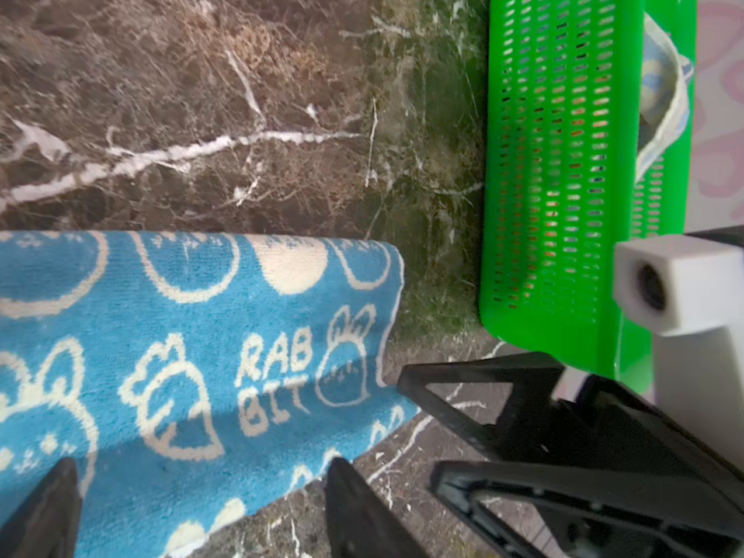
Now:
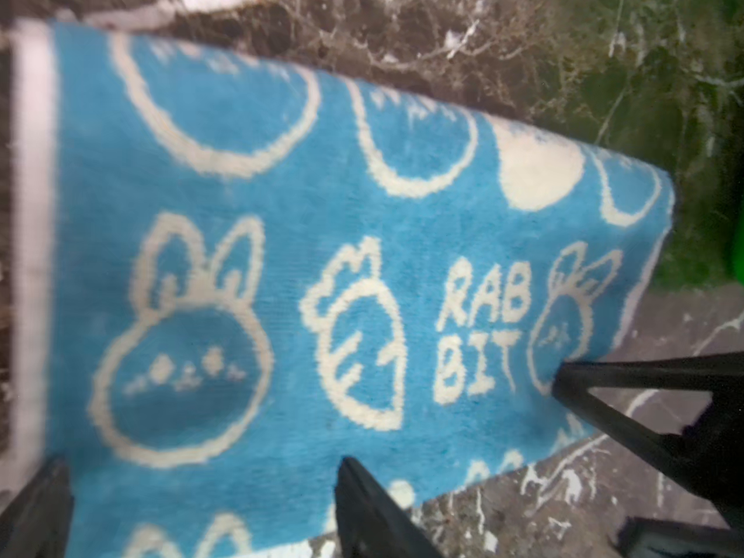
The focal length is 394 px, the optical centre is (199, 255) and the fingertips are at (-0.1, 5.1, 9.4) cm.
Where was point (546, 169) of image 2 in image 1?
[299, 264]
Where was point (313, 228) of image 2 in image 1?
[124, 336]
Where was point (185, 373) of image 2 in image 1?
[25, 458]
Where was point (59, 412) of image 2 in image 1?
out of view
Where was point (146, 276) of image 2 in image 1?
out of view
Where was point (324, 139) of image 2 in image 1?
[117, 276]
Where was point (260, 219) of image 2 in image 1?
[76, 338]
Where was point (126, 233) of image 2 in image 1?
out of view
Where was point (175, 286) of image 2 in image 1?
[6, 400]
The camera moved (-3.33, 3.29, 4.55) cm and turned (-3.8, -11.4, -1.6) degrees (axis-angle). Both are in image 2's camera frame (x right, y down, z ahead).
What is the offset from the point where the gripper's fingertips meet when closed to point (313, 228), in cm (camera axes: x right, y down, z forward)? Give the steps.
Same point in image 1: (124, 336)
Lens distortion: small
Corrected for the turn = (124, 336) rotated by (3.8, 11.4, 1.6) degrees = (202, 307)
Disparity in x = 202 − 313 = -111 px
Pixels from centre = 202 − 199 = 3 px
Depth = (focal length × move right − pixels from centre × move ahead) ÷ disparity = (394 × (-3.33) − 3 × 4.55) ÷ (-111) = (-1312.02 − 13.65) ÷ (-111) = -1325.67 ÷ (-111) = 11.9 cm
Right of the camera = (x − centre x) × depth ÷ focal length = (313 − 199) × 11.9 ÷ 394 = 3.4 cm
Down from the camera = (y − centre y) × depth ÷ focal length = (228 − 255) × 11.9 ÷ 394 = -0.8 cm
From the fingertips = (right, down, depth) − fingertips = (3.4, -0.8, 11.9) − (-0.1, 5.1, 9.4) = (3.5, -5.9, 2.5) cm
Would the fingertips close on that exact spot? no
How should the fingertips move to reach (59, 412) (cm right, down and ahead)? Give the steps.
Same point in image 1: out of view, so can't triangulate
Estimated depth ≈ 10.1 cm
Right of the camera ≈ -3.6 cm
Down from the camera ≈ 3.8 cm
From the fingertips = (right, down, depth) − fingertips = (-3.6, 3.8, 10.1) − (-0.1, 5.1, 9.4) = (-3.5, -1.3, 0.7) cm
Would the fingertips close on that exact spot? maybe
